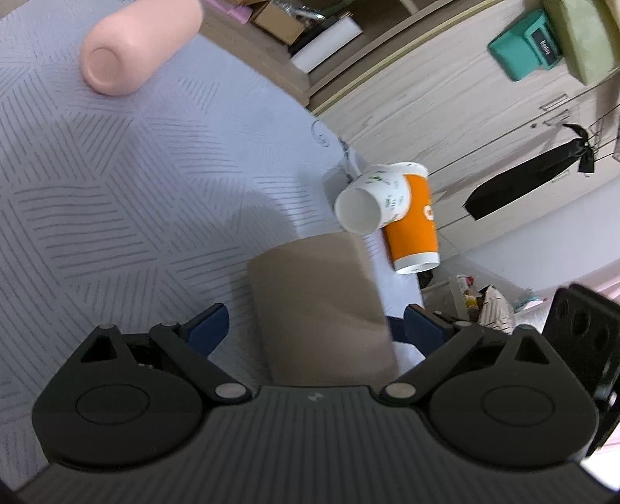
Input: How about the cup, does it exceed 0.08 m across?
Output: no
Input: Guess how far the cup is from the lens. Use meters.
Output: 0.285 m
